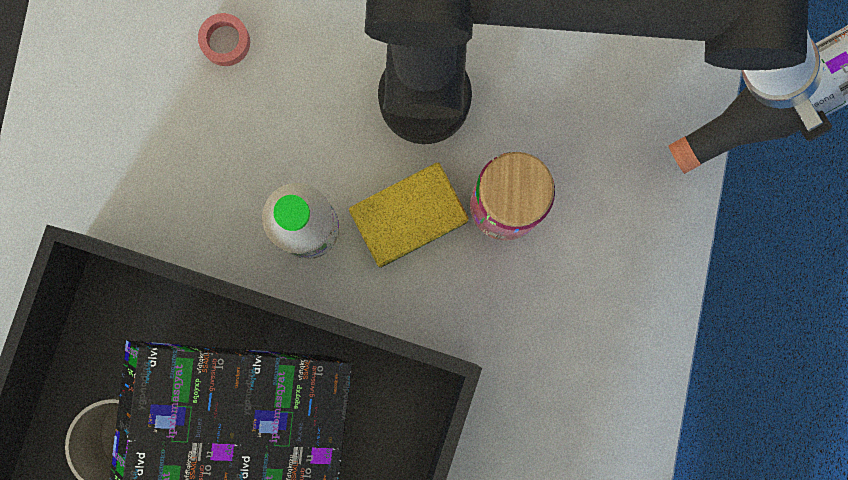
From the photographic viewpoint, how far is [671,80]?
3.866 ft

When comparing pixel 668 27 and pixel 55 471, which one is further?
pixel 55 471

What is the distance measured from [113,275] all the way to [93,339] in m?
0.064

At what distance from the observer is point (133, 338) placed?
115.5cm

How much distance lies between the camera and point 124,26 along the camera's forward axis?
3.871ft

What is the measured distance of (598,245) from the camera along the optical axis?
1166 mm

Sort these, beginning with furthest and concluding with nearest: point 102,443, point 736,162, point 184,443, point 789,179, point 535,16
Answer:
point 736,162 → point 789,179 → point 102,443 → point 184,443 → point 535,16

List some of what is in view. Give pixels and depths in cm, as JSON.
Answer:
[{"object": "bottle", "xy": [300, 221], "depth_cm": 100.9}, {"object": "sponge", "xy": [408, 214], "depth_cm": 113.9}]

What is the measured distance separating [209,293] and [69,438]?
0.648ft

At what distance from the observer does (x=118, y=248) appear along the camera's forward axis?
1044 millimetres

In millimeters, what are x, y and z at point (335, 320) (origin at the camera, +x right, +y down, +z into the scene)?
(-77, 70, 1040)

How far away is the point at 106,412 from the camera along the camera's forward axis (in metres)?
1.135

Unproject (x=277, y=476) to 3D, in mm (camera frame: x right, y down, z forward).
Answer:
(-126, 203, 1029)

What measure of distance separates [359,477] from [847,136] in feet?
2.223

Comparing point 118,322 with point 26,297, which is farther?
point 118,322

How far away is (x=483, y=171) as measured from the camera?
1041 millimetres

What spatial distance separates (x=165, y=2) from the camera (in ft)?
3.877

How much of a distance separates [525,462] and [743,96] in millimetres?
399
